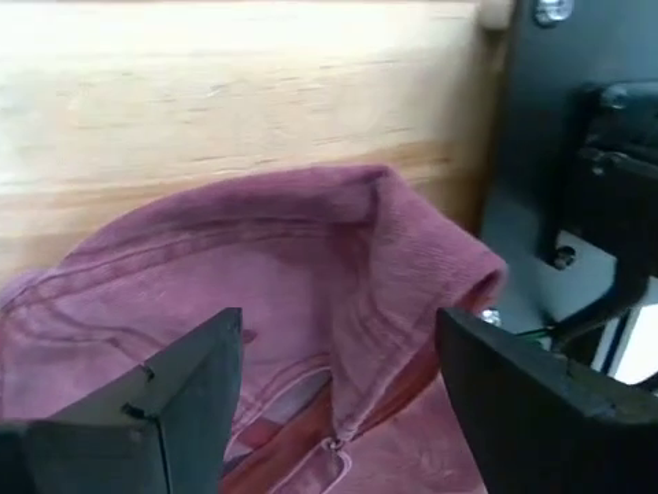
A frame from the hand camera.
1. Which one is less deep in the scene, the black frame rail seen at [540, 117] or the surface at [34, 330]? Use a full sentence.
Between the black frame rail seen at [540, 117] and the surface at [34, 330], the one that comes first in depth is the surface at [34, 330].
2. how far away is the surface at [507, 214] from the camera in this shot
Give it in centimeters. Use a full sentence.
Seen from the camera, the surface at [507, 214] lies at a depth of 16 centimeters.
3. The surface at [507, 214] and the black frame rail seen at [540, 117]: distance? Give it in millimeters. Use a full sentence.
Measured in 3D, the distance from the surface at [507, 214] to the black frame rail seen at [540, 117] is 34 millimeters.
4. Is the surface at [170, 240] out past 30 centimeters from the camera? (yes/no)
no
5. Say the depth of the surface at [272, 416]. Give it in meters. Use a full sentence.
The surface at [272, 416] sits 0.18 meters from the camera.
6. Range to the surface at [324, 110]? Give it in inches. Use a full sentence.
The surface at [324, 110] sits 5 inches from the camera.
